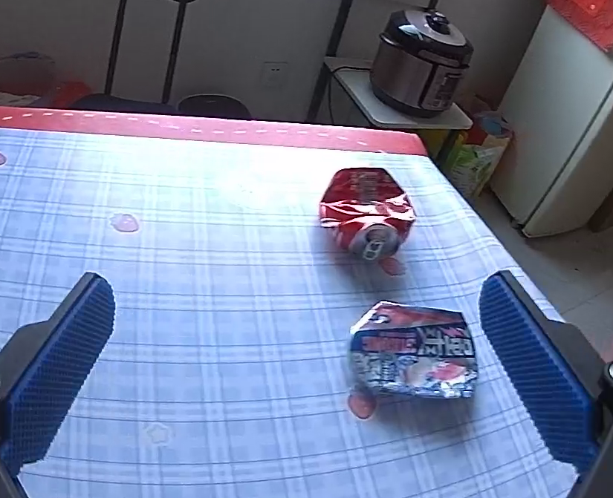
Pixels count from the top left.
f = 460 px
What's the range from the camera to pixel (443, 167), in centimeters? It's roughly 159.6 cm from the lens.
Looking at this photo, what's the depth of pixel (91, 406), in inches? The depth is 11.9 in.
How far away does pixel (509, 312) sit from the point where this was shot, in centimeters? The camera is 9.8 cm from pixel (509, 312).
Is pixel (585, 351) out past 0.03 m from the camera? Yes.
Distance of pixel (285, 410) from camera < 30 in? Yes.
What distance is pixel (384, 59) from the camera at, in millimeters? It's about 1209 mm away.
